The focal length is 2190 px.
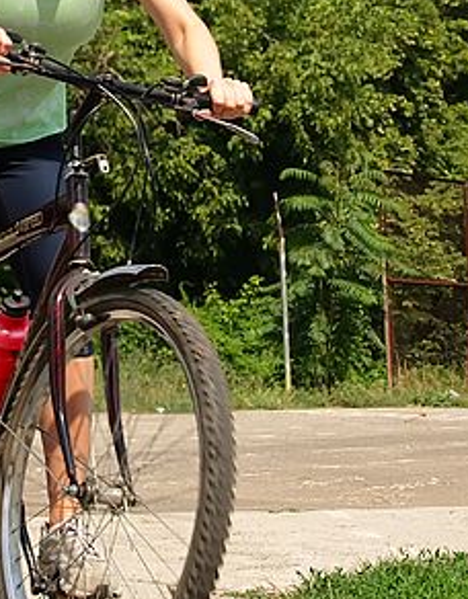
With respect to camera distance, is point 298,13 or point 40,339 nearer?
point 40,339

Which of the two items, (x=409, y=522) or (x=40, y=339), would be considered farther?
(x=409, y=522)

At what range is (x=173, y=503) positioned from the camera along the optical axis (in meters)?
4.33

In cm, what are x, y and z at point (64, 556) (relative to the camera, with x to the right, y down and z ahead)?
(-35, 54, 461)

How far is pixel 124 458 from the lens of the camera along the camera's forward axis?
4510mm

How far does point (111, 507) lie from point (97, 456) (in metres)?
0.11

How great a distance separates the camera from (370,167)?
2337 cm

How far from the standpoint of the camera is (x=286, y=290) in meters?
21.7

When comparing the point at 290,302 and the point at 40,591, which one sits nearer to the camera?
the point at 40,591

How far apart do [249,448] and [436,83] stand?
91.4ft

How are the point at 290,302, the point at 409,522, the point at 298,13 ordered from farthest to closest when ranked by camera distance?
the point at 298,13
the point at 290,302
the point at 409,522

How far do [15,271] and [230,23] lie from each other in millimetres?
20907

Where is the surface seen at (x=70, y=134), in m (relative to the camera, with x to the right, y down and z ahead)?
(-0.36, -0.36, 4.78)

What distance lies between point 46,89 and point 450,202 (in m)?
17.7

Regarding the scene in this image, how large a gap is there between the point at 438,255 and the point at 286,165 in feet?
10.0

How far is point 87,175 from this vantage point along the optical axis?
4759 millimetres

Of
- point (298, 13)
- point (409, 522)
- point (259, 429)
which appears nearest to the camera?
point (409, 522)

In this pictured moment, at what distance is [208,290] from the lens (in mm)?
24090

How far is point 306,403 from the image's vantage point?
64.8ft

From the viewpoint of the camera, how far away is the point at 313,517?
8090 millimetres

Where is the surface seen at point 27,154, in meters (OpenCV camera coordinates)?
(-0.48, -0.34, 5.09)

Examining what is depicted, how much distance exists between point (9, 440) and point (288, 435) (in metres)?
9.96

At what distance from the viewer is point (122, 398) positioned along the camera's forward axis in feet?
15.0
